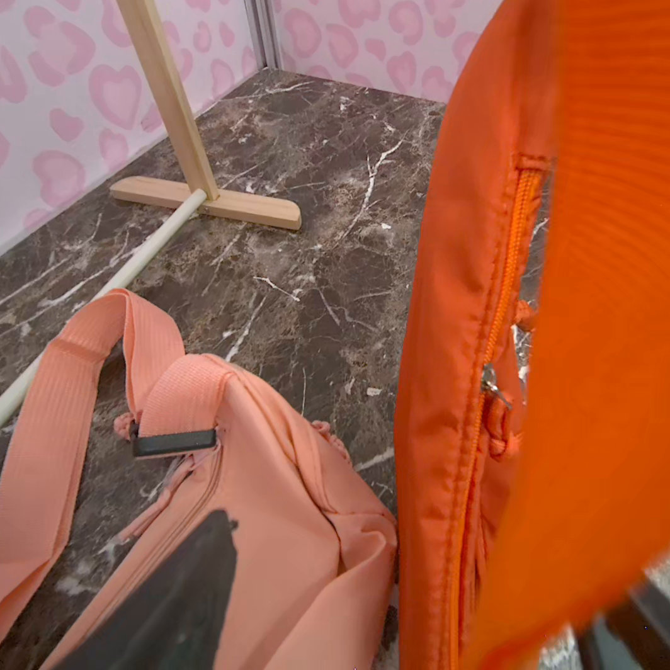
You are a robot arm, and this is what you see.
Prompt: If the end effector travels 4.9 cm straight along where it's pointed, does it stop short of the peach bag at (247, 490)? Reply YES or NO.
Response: YES

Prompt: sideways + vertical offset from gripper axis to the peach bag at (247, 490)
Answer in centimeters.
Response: 8.7 cm left and 12.4 cm down

